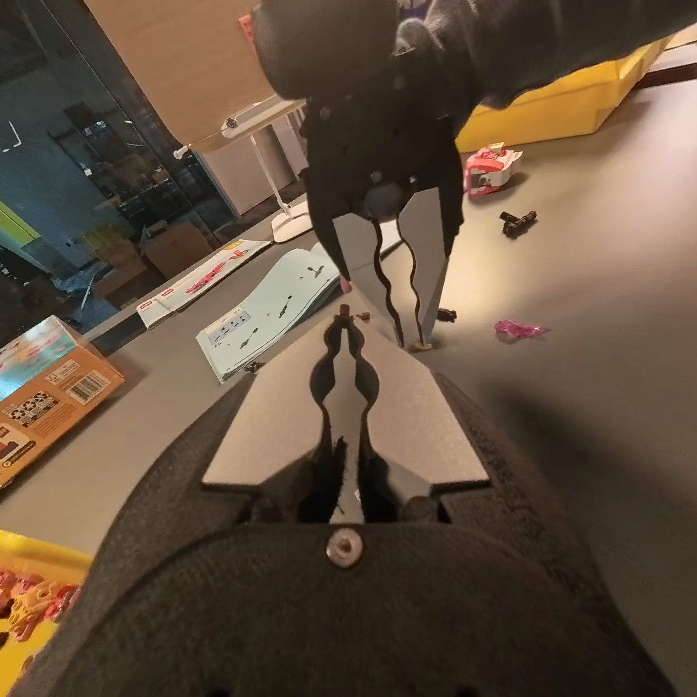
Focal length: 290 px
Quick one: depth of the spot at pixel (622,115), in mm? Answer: 357 mm
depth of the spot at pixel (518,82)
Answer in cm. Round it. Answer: 19 cm
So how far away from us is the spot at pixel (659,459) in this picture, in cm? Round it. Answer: 13 cm
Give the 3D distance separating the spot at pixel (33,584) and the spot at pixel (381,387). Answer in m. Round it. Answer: 0.29 m
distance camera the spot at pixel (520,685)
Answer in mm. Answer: 37 mm
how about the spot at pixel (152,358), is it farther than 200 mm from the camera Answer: yes
